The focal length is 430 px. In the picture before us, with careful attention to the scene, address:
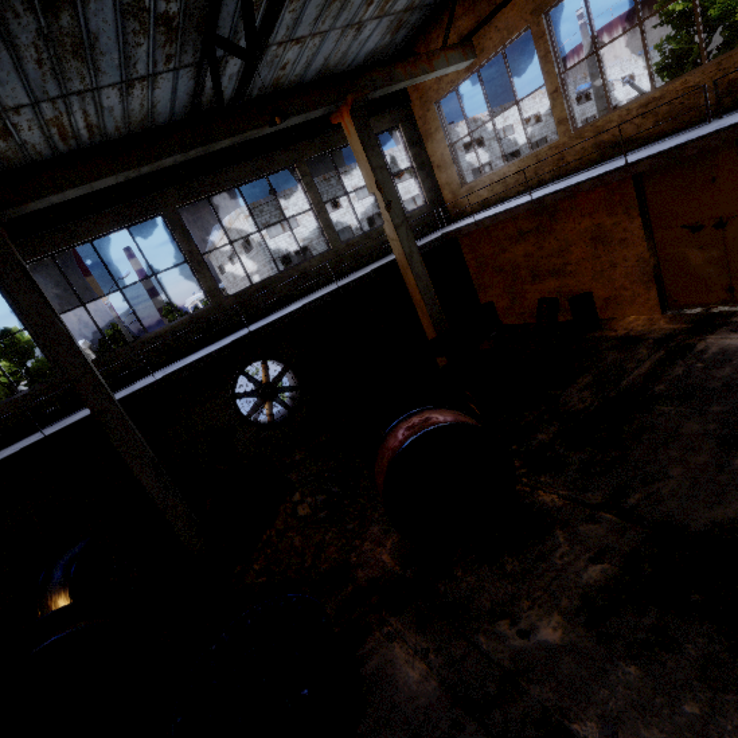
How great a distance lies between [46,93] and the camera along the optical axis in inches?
319

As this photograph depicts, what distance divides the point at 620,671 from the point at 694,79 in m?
10.5

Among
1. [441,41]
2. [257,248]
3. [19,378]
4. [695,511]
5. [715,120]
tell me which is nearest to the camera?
[695,511]

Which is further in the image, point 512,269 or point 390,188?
point 512,269

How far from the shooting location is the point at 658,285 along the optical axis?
11.2 metres

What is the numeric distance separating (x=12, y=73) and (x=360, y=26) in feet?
26.4

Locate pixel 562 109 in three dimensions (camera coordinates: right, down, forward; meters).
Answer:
(4.73, -6.31, 11.01)

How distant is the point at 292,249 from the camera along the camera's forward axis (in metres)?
36.2

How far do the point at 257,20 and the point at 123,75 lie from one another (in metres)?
2.93

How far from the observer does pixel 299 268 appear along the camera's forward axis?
13.2 meters

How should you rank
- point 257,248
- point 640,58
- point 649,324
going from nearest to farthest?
point 649,324, point 257,248, point 640,58

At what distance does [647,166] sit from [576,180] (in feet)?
5.16

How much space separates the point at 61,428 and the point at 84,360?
5.08 feet

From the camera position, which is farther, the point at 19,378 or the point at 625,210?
the point at 19,378

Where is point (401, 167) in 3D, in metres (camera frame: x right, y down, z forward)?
(2.94, -18.44, 40.81)

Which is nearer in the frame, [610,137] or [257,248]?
[610,137]

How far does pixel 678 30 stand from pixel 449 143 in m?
17.5

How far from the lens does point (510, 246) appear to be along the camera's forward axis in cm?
1425

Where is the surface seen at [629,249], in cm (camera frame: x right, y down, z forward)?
(661, -299, 1126)

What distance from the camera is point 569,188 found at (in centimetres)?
925

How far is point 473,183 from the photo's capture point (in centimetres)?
1422

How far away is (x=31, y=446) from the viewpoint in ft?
27.1

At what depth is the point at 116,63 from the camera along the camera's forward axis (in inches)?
326
